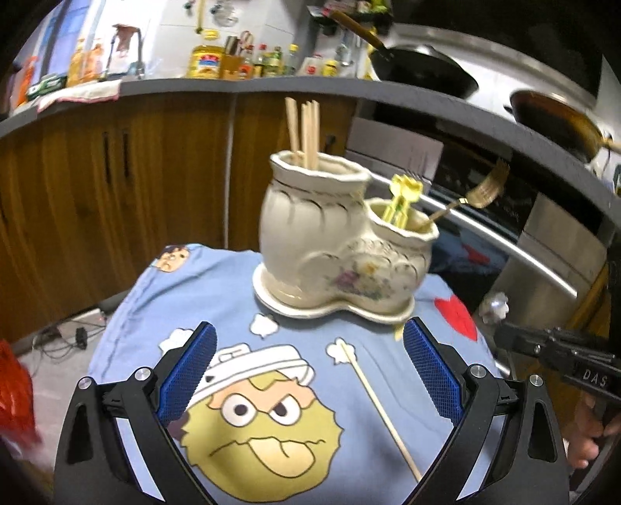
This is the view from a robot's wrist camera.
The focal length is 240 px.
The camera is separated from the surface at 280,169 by 16.8 cm.
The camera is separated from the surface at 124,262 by 63.1 cm.
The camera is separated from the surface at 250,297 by 25.3 cm.
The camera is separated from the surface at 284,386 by 17.8 cm.
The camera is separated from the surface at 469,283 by 42.4 cm.
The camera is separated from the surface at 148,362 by 15.7 cm.
